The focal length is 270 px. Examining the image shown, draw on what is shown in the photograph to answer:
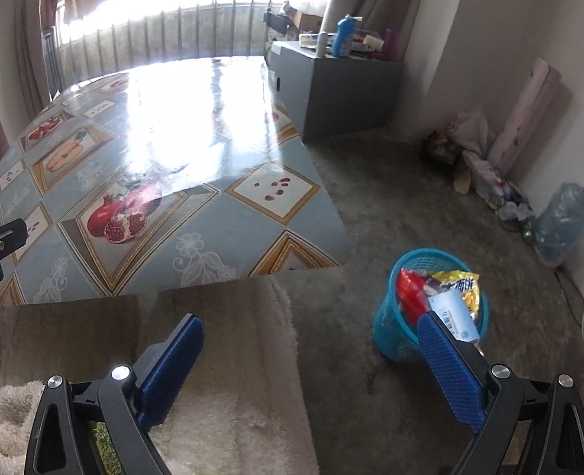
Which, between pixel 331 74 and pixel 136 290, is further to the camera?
pixel 331 74

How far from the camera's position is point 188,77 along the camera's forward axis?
1.389 ft

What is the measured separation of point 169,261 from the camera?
0.180 m

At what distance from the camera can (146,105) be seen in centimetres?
34.6

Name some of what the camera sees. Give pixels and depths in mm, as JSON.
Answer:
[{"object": "yellow snack bag", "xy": [460, 285], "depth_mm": 478}, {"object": "red packet", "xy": [409, 294], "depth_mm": 466}, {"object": "white-and-blue box", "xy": [454, 316], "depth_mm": 403}, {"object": "concrete floor", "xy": [413, 183], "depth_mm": 1035}, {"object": "blue trash basket", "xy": [391, 331], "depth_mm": 488}]

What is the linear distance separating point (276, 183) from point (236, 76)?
325 millimetres

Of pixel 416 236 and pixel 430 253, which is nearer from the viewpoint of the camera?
pixel 430 253

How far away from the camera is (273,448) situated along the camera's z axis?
0.167m

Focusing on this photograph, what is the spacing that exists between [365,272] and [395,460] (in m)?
0.531

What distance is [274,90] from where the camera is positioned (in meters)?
0.395

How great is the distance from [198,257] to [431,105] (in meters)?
1.375

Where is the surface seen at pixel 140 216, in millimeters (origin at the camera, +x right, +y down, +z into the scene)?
(-132, -18, 204)

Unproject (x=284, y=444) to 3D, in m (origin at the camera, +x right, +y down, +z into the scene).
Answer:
(-0.010, 0.173, 0.174)

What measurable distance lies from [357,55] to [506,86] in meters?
0.965

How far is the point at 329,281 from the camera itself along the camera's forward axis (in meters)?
0.715

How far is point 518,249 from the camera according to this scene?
869 millimetres

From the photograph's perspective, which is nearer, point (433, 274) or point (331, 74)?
point (433, 274)

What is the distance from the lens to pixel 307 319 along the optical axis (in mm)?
643
